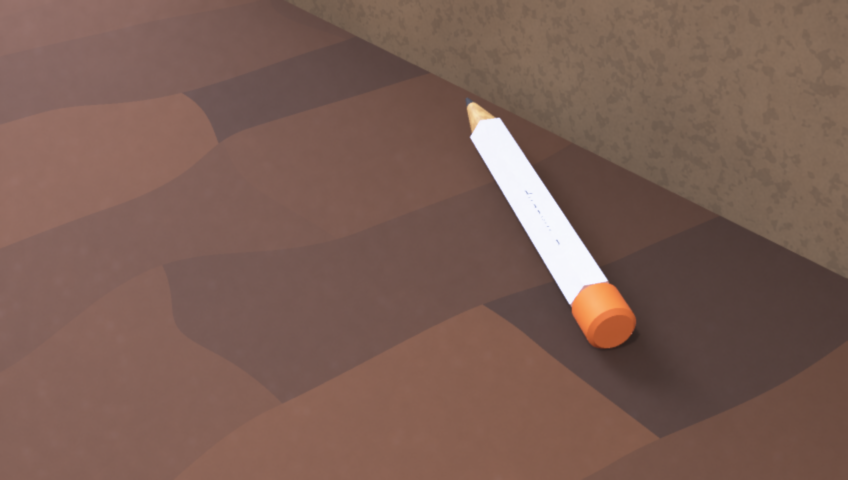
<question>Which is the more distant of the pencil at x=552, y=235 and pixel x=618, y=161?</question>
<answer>pixel x=618, y=161</answer>
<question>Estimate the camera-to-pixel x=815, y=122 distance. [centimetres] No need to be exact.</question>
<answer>21</answer>
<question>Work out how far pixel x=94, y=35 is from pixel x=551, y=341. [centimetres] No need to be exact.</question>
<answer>21</answer>
